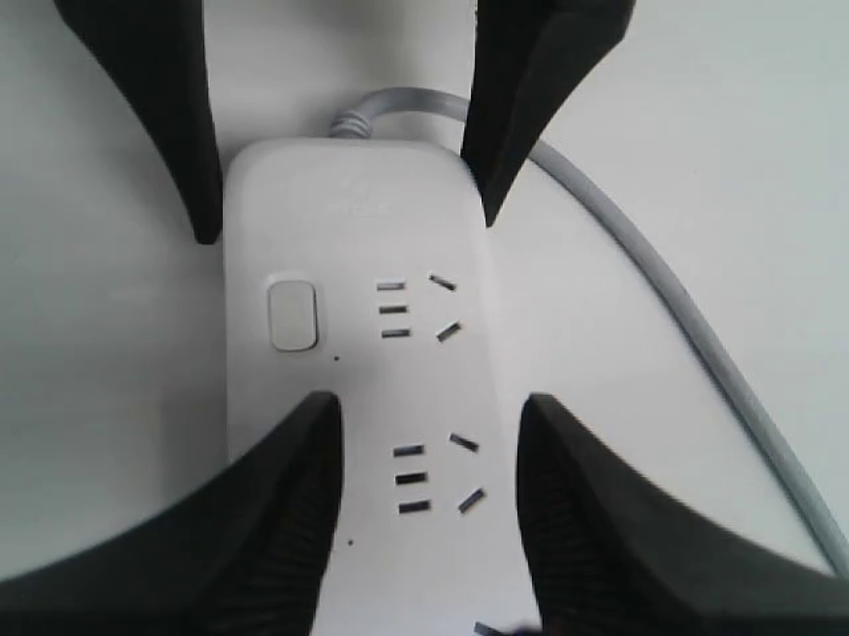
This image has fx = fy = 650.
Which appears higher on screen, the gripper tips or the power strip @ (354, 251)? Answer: the power strip @ (354, 251)
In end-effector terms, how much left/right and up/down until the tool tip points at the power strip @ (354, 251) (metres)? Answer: left by 0.019 m / up by 0.024 m
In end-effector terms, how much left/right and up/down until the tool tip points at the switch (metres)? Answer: left by 0.033 m / up by 0.012 m
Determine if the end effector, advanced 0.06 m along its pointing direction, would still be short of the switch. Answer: no
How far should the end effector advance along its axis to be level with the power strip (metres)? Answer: roughly 0.061 m
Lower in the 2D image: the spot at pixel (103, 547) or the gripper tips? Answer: the spot at pixel (103, 547)
